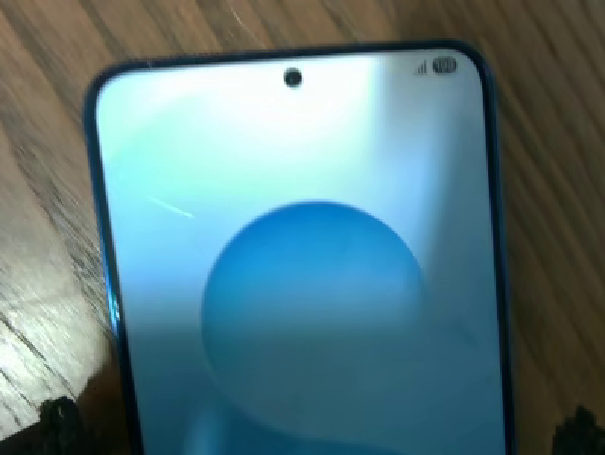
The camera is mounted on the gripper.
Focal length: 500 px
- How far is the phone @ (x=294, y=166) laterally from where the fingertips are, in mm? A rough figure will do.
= left by 4
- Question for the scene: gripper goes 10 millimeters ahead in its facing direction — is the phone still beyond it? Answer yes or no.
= Yes
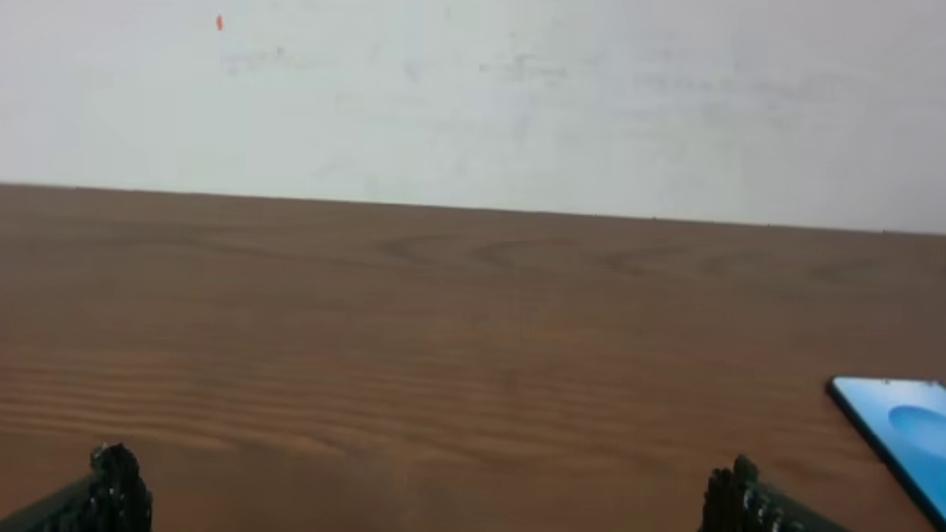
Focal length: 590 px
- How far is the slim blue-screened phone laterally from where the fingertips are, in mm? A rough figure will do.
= right by 295
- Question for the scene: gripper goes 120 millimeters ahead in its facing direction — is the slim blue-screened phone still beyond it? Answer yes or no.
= Yes
